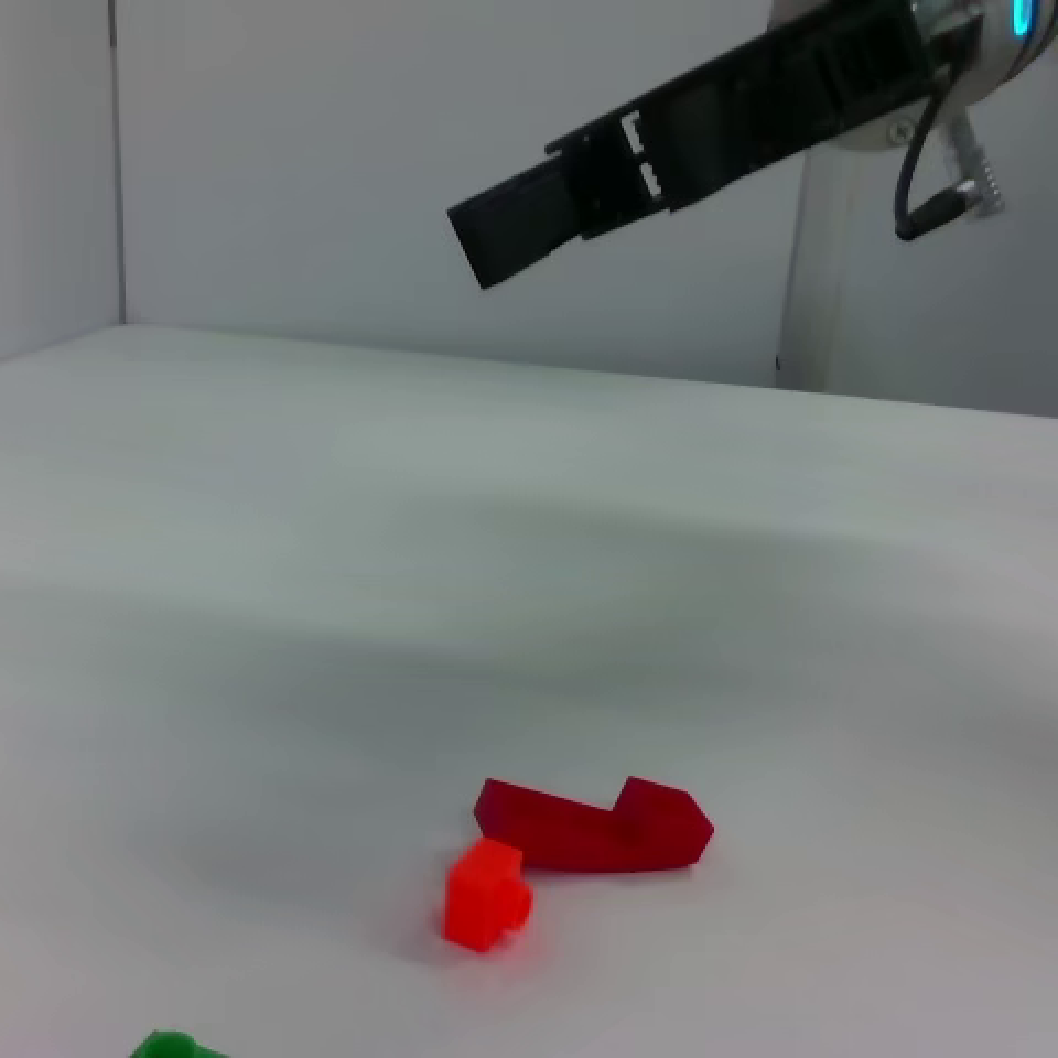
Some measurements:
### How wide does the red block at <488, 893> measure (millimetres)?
17 millimeters

